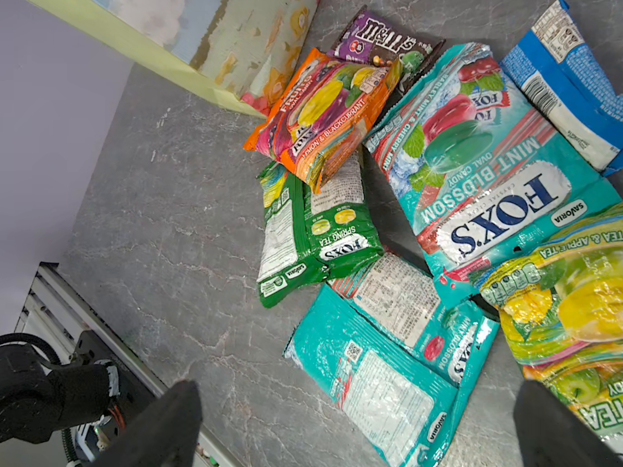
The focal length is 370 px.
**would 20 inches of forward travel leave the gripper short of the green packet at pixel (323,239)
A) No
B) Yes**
A

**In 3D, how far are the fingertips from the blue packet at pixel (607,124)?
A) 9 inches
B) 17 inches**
A

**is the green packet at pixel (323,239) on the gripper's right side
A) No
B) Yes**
A

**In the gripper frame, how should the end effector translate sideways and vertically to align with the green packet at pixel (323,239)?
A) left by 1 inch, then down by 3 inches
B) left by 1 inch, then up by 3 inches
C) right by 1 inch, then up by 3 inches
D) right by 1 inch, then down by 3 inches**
A

